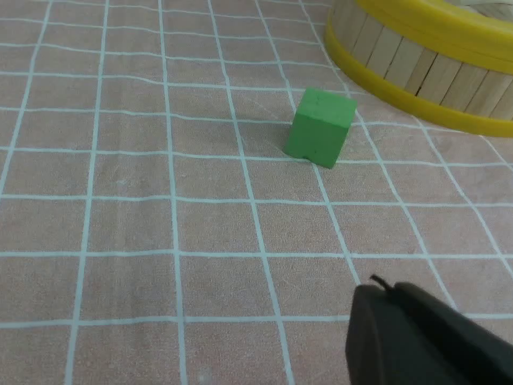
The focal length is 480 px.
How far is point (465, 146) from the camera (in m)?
0.353
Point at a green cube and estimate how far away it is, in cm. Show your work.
Position in the image: (324, 115)
Opposite edges: (309, 160), (331, 93)
Size in pixels = √((331 − 309)² + (160 − 93)²) = 71 px
Actual size ≈ 4.5 cm
Distance from the camera = focal length × actual size / size in pixels = 480 × 4.5 / 71 = 30.4 cm
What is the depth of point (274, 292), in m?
0.241
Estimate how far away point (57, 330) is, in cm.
21.1
